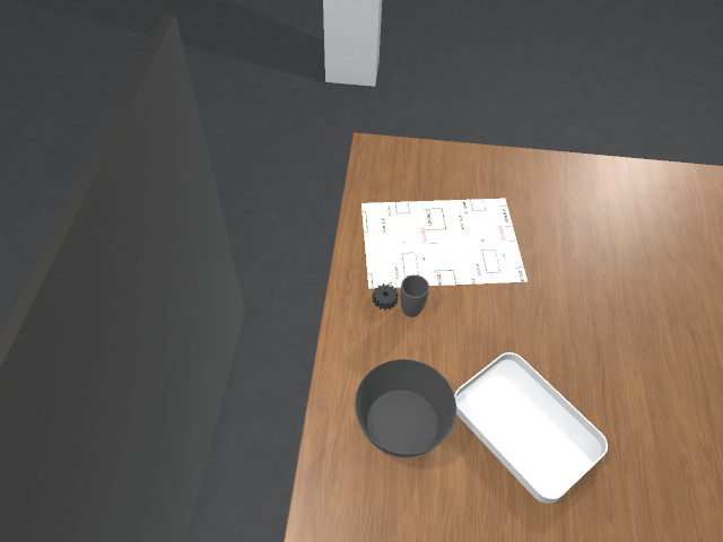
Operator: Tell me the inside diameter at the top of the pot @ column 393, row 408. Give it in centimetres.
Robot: Roughly 15.0 cm.
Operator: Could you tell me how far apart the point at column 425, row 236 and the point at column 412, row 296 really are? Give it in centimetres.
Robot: Roughly 15.5 cm.
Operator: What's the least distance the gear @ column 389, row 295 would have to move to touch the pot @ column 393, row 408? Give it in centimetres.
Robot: Roughly 14.7 cm.
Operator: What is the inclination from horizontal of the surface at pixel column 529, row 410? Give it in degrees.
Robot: Roughly 0°.
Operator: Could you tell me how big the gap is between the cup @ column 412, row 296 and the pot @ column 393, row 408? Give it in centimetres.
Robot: Roughly 11.8 cm.
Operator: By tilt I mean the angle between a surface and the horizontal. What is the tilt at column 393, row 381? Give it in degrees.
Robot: Roughly 72°.
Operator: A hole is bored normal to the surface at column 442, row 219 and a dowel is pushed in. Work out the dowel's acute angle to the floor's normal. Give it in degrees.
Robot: Roughly 0°.
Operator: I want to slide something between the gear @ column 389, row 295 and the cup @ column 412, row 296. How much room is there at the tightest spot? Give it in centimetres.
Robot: Roughly 0.7 cm.
